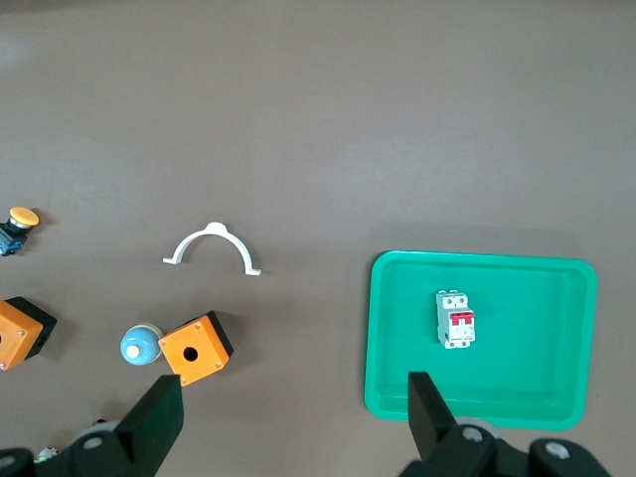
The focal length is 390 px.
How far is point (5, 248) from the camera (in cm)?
59.3
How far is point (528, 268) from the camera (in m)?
0.586
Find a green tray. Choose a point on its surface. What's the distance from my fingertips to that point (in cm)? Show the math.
Where the fingertips would meet: at (295, 380), depth ≈ 16.4 cm
Green tray: at (397, 398), depth ≈ 61.0 cm
Ahead = object depth − fingertip depth = 61.0 − 16.4 = 44.6 cm
Right of the fingertips ≈ 13.3 cm
Down from the fingertips ≈ 19.3 cm
Distance = √(ahead² + right² + down²) = √(44.6² + 13.3² + 19.3²) = 50.4 cm
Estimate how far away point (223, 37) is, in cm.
58.0
